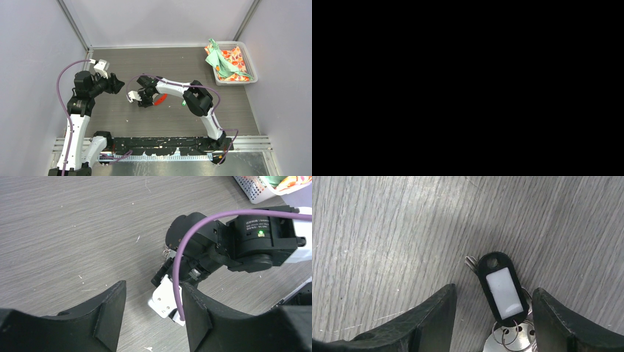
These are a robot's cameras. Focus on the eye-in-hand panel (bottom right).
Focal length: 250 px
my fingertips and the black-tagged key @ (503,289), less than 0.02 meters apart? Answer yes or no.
Yes

